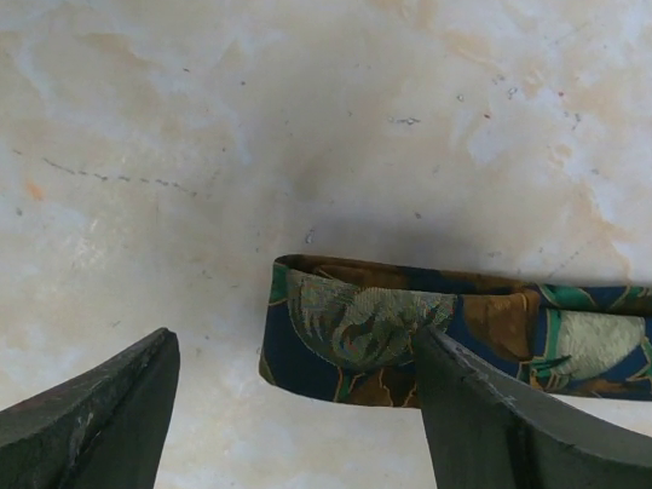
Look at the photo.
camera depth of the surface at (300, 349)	6.1 in
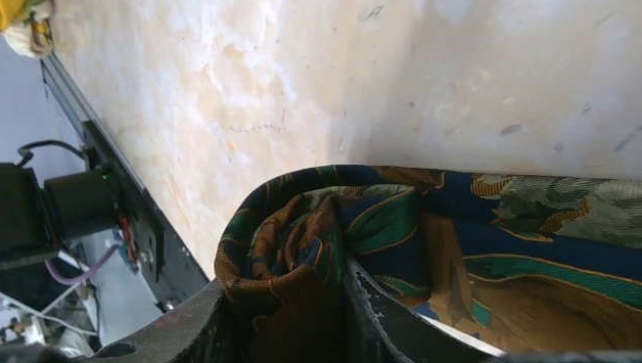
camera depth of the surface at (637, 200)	3.9 in
